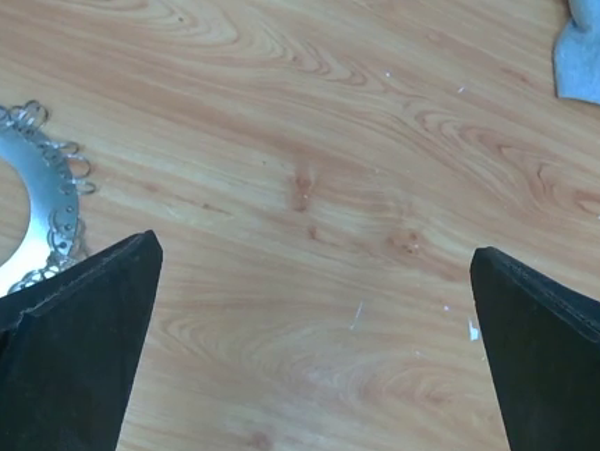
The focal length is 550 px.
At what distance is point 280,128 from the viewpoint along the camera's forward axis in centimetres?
39.0

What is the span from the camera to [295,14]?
0.40 metres

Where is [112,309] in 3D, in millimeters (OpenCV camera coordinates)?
(-41, 18, 121)

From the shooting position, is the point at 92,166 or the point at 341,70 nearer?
the point at 92,166

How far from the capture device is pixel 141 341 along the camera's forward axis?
0.14m

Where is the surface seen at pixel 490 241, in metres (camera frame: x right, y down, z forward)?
(0.149, 0.012, 0.423)

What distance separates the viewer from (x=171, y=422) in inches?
13.81

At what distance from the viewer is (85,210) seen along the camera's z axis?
351 mm

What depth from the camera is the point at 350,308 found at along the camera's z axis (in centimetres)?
38.9

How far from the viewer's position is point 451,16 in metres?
0.44

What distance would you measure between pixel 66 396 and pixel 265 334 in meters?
0.27

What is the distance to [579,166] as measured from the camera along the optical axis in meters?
0.45

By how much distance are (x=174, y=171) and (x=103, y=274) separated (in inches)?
10.23

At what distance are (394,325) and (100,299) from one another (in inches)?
12.06

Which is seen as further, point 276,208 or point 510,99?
point 510,99

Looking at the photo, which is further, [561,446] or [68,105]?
[68,105]

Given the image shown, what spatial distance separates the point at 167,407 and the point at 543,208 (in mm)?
323
